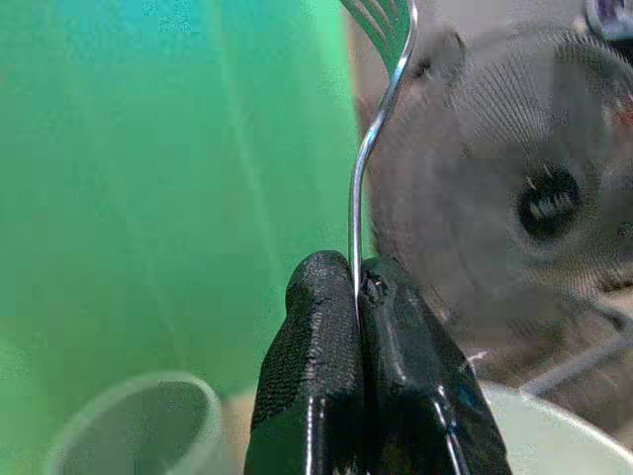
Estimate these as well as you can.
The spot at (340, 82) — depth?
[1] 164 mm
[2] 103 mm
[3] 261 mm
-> 3
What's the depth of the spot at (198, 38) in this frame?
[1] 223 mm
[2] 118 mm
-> 1
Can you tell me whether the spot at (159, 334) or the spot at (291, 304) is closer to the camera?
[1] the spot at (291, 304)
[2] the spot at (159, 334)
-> 1
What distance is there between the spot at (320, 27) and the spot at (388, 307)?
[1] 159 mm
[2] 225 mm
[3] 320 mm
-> 2
